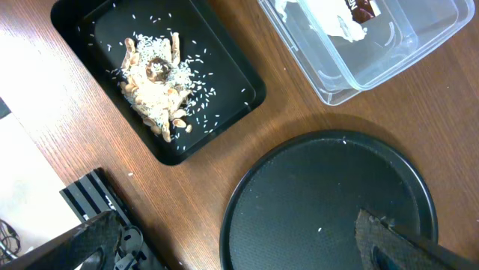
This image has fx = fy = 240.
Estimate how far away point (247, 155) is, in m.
0.39
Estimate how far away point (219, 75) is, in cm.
38.0
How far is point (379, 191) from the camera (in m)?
0.41
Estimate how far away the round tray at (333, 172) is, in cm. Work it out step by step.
Actual size ≈ 33.7 cm
Edge pixels: (230, 200), (432, 200)
Size in the image = 432 − 230 = 202 px
Distance = focal length × actual size ÷ size in the image = 240 × 33.7 ÷ 202 = 40.0 cm
